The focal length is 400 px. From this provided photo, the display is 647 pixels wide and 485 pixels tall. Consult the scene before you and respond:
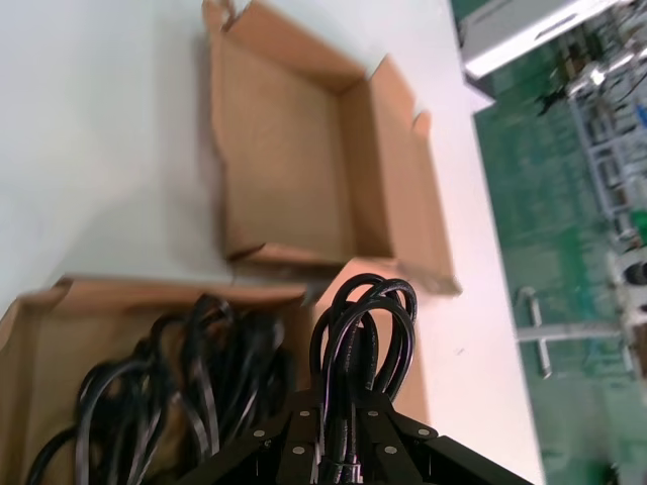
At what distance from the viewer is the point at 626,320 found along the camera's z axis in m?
1.30

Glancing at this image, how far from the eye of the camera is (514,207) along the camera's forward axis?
9.151 feet

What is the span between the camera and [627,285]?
4.364 feet

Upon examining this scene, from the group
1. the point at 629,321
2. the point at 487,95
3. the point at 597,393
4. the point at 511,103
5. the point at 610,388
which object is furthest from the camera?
the point at 511,103

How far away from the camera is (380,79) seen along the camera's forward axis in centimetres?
49.5

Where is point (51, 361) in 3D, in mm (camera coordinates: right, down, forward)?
(-165, 70, 236)

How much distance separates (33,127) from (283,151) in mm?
214

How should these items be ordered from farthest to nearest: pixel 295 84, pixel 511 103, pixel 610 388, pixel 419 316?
pixel 511 103 → pixel 610 388 → pixel 419 316 → pixel 295 84

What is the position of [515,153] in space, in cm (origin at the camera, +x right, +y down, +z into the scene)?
(152.4, -73.4, 315.7)

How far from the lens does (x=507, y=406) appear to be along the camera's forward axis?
590 mm

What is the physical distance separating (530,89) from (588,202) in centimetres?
122.1

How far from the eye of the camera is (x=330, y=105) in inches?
19.23

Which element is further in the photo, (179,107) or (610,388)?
(610,388)

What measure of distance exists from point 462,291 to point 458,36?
6.025 ft

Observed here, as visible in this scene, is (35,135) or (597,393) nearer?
(35,135)

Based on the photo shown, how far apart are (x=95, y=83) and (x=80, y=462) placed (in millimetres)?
261

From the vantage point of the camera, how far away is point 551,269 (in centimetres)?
278.5

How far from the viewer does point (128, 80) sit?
0.32 meters

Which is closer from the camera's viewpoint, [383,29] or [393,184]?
[393,184]

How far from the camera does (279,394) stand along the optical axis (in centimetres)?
28.5

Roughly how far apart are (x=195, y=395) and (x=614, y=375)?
3.81m

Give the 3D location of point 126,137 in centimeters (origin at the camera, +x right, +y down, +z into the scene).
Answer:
(-15.4, -8.3, 30.7)

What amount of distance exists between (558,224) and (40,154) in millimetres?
3530
